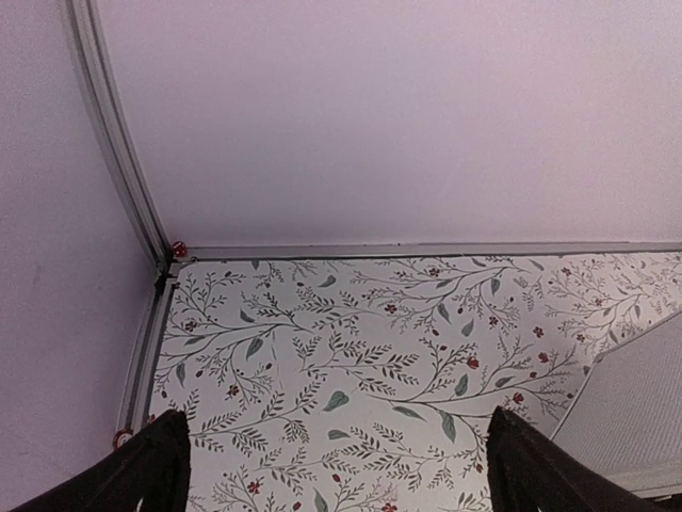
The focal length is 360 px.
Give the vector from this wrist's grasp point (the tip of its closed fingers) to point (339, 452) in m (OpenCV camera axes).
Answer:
(0.001, 0.158, 0.246)

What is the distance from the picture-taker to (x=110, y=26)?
0.285 metres

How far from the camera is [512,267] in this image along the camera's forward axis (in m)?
0.518

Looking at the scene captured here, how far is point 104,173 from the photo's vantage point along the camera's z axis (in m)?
0.373

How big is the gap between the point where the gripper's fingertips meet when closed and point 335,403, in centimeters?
30.7

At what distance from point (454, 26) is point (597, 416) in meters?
0.421

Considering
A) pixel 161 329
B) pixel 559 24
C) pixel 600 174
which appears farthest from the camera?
pixel 600 174

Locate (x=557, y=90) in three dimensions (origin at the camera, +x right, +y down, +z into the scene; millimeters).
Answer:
(276, -202, 368)

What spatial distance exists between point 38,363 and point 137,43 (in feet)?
1.118

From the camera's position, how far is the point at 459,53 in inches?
13.50

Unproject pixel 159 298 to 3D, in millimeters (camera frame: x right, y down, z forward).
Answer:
(-265, 70, 494)

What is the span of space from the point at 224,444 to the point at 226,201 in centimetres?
31.2

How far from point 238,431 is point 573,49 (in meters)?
0.583

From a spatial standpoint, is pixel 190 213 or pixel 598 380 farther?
pixel 190 213

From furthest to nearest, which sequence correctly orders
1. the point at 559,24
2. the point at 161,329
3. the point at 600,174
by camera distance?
the point at 600,174
the point at 161,329
the point at 559,24

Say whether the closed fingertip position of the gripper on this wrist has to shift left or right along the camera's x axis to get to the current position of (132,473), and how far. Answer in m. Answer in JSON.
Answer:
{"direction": "left", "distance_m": 0.046}

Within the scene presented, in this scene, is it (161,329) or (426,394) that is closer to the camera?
(426,394)

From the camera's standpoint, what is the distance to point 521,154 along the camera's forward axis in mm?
442

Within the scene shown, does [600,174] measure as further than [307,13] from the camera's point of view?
Yes

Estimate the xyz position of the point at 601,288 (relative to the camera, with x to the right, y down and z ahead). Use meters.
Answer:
(0.439, 0.062, 0.493)

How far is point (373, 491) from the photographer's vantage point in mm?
312

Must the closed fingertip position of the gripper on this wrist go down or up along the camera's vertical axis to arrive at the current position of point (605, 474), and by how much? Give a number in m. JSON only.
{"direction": "down", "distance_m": 0.118}

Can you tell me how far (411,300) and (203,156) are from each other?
33.0 cm

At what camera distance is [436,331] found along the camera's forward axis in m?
0.443

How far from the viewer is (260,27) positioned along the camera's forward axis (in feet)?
1.030

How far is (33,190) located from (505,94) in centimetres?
51.7

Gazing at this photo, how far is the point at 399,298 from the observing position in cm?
47.7
